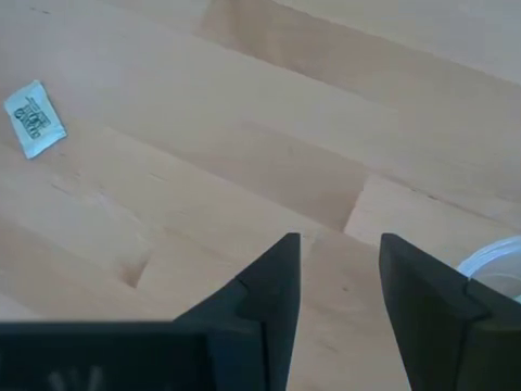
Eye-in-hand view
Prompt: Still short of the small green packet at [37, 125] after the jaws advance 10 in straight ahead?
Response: No.

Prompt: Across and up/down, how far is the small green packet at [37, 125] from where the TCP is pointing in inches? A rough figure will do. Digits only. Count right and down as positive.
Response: -9, +0

